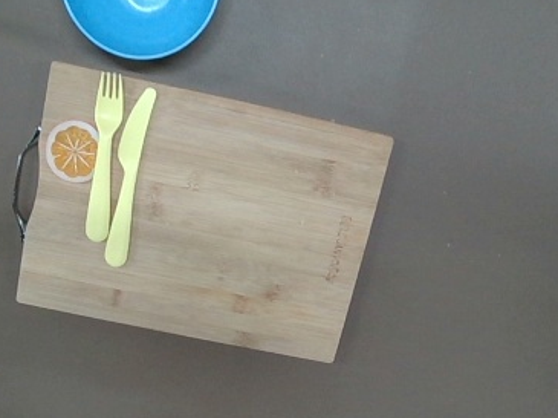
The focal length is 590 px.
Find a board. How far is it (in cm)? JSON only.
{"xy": [210, 230], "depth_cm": 57.9}
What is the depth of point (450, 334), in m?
0.625
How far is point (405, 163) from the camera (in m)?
0.585
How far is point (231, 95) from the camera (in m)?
0.566
